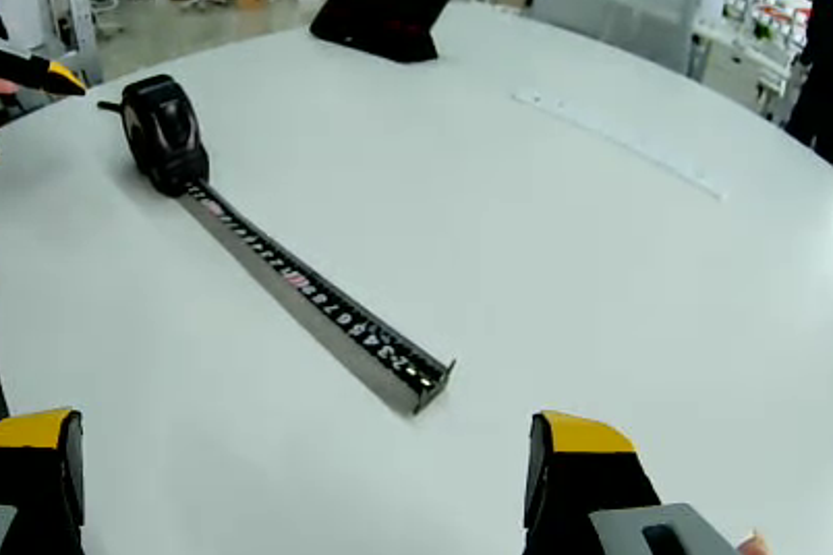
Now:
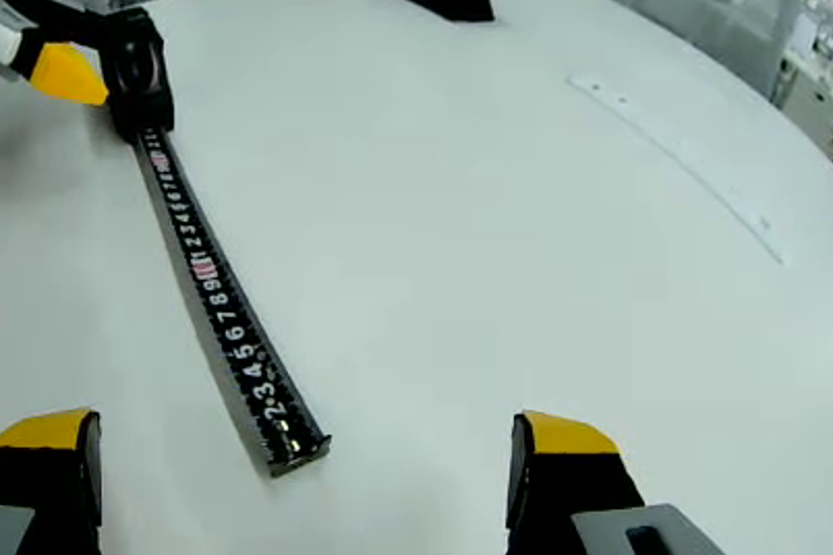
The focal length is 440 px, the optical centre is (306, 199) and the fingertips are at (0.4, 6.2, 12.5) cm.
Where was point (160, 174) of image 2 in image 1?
[221, 219]
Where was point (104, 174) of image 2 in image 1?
[157, 225]
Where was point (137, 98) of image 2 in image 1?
[178, 154]
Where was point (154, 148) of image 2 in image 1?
[201, 197]
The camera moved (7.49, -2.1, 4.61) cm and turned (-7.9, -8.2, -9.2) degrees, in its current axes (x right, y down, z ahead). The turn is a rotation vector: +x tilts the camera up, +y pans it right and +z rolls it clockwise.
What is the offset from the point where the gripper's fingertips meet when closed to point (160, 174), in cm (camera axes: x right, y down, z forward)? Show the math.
Same point in image 1: (221, 219)
Lens distortion: small
Without the rotation = (221, 219) rotated by (7.9, 8.2, 9.2) degrees = (287, 150)
Parallax in x = 287 - 160 = 127 px
Pixels from centre = 287 - 306 = -19 px
Depth = (focal length * move right - pixels from centre * move ahead) / parallax = (440 * 7.49 - (-19) * 4.61) / 127 = (3295.6 - (-87.59)) / 127 = 3383.19 / 127 = 26.6 cm
Right of the camera: about -9.2 cm
Down from the camera: about -1.6 cm
Offset = (right, down, depth) - fingertips = (-9.2, -1.6, 26.6) - (0.4, 6.2, 12.5) = (-9.6, -7.8, 14.1) cm
Between the fingers? no
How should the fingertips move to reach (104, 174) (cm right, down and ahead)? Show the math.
Same point in image 1: (157, 225)
Lens distortion: too large to triangulate
Depth by eye: about 27.5 cm
Right of the camera: about -13.6 cm
Down from the camera: about -1.7 cm
Offset = (right, down, depth) - fingertips = (-13.6, -1.7, 27.5) - (0.4, 6.2, 12.5) = (-14.0, -7.9, 15.0) cm
Between the fingers? no
